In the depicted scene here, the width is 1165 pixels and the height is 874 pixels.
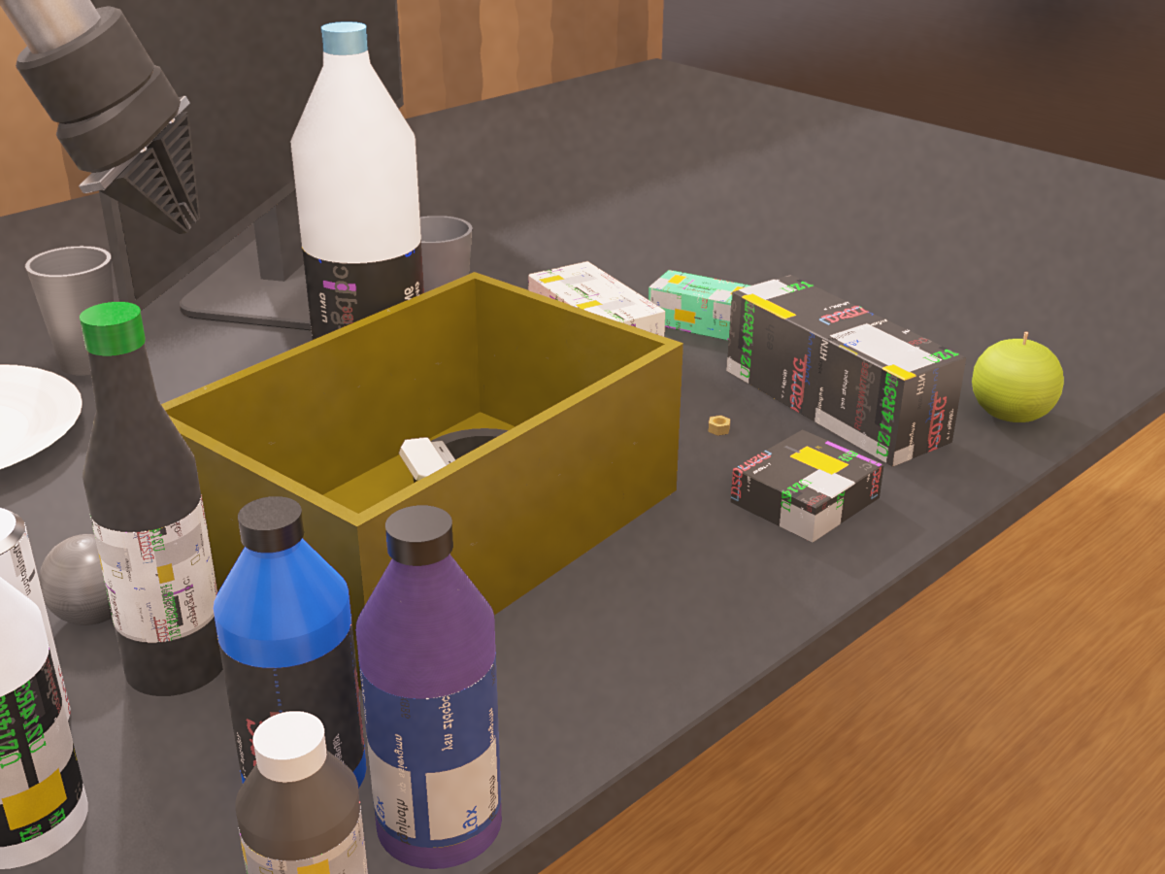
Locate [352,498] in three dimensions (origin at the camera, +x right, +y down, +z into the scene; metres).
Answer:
(-0.167, 0.045, 0.950)

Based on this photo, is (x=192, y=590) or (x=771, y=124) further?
(x=771, y=124)

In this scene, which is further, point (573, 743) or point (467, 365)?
point (467, 365)

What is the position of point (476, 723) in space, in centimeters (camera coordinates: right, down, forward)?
(-5.0, 13.6, 62.1)

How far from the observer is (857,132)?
176.2 cm

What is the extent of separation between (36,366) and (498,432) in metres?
0.444

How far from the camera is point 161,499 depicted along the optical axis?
0.707 meters

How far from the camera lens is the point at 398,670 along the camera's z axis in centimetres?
59.4

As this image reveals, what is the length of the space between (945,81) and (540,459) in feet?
9.693

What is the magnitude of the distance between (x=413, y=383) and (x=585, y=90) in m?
1.070

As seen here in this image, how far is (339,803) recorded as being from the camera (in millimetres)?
575

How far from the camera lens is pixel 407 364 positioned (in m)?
0.980

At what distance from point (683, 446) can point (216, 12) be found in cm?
52.2

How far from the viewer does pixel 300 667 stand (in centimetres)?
63.8

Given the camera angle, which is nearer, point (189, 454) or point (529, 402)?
point (189, 454)

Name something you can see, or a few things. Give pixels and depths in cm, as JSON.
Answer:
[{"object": "plug", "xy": [424, 456], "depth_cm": 92.6}, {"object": "nut", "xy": [718, 425], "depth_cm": 103.5}]

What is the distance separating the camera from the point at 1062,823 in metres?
1.629

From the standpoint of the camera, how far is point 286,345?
1180 millimetres
